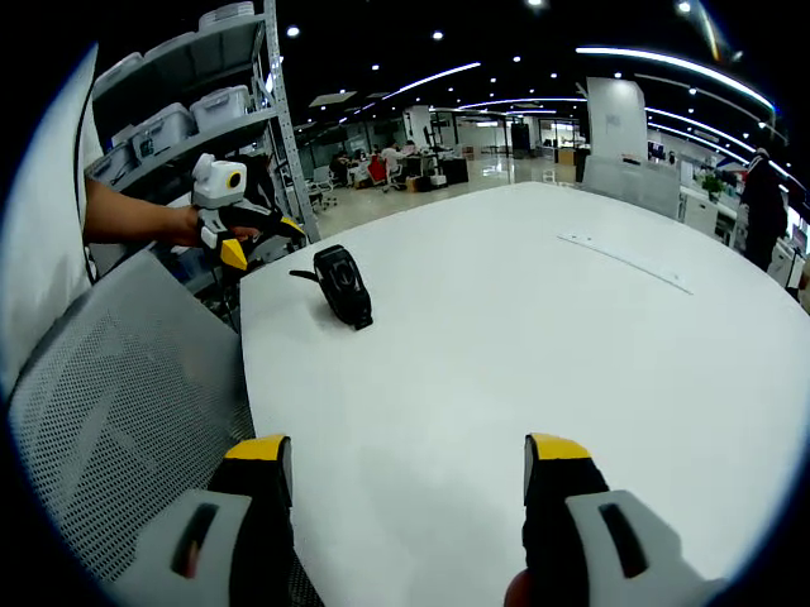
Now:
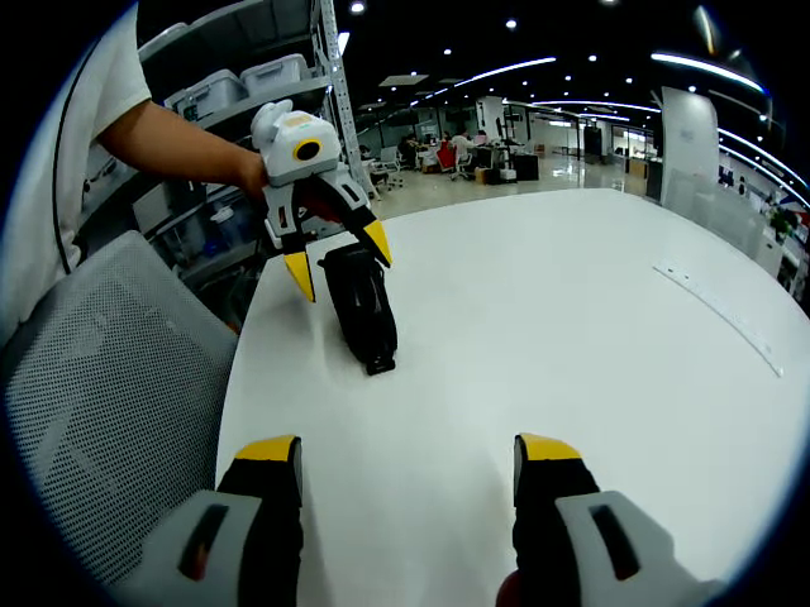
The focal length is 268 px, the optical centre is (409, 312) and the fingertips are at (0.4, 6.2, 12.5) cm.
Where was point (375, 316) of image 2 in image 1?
[356, 293]
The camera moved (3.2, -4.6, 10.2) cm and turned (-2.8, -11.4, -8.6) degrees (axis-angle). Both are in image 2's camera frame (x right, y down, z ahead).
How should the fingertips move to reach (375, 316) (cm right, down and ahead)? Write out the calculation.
Match in image 1: (356, 293)
Lens distortion: small
With the camera's turn undone = (356, 293) rotated by (2.8, 11.4, 8.6) degrees = (414, 277)
Parallax in x = 414 - 375 = 39 px
Pixels from centre = 414 - 409 = 5 px
Depth = (focal length * move right - pixels from centre * move ahead) / parallax = (268 * 3.2 - 5 * 10.2) / 39 = (857.6 - 51) / 39 = 806.6 / 39 = 20.7 cm
Right of the camera = (x - centre x) * depth / focal length = (375 - 409) * 20.7 / 268 = -2.6 cm
Down from the camera = (y - centre y) * depth / focal length = (316 - 312) * 20.7 / 268 = 0.3 cm
Offset = (right, down, depth) - fingertips = (-2.6, 0.3, 20.7) - (0.4, 6.2, 12.5) = (-3.0, -5.9, 8.2) cm
Between the fingers? no
